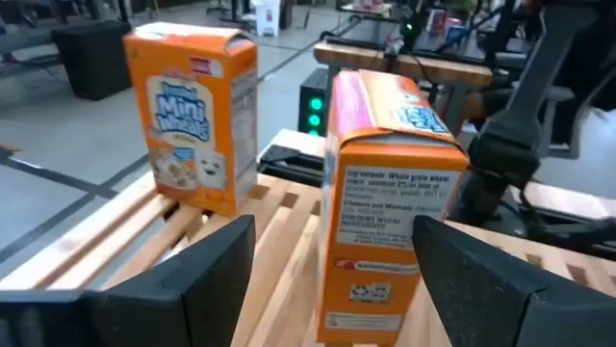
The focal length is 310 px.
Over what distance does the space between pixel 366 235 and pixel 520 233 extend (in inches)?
18.09

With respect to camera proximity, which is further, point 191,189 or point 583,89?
point 583,89

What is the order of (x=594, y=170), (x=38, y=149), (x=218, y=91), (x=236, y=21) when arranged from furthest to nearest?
(x=236, y=21), (x=594, y=170), (x=38, y=149), (x=218, y=91)

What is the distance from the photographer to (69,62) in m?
2.540

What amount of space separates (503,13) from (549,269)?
1.394m

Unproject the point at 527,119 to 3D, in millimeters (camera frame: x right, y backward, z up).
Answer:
(297, -420, 78)

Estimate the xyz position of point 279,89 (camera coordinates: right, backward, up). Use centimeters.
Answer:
(-30.2, -308.0, 85.8)

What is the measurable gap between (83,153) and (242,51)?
2303mm

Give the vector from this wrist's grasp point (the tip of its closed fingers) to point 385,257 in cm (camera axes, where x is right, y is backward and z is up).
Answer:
(1.8, -0.8, -1.2)

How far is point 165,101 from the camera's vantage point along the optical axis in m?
0.203

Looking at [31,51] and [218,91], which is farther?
[31,51]

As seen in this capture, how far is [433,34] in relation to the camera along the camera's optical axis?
155.8 centimetres

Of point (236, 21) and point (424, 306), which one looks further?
point (236, 21)

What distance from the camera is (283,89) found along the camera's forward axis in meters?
3.088

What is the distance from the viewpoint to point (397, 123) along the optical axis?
4.07 inches

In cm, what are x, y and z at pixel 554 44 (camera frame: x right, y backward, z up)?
(34.4, -43.3, 18.4)

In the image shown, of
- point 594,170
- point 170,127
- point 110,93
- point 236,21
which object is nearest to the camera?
point 170,127

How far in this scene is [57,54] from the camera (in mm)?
2712

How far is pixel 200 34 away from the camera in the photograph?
185mm

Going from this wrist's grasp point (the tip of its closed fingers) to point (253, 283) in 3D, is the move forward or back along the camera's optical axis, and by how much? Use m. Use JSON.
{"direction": "forward", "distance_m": 0.086}

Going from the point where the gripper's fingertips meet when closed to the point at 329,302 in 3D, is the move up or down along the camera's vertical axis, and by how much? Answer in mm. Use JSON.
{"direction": "down", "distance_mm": 36}

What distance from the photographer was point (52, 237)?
1.424 m

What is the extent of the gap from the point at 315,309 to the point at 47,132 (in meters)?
2.742

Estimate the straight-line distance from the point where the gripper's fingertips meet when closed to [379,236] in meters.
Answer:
0.015

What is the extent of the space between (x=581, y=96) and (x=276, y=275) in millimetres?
1949

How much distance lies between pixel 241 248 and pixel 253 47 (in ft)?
0.505

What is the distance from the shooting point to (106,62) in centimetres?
266.7
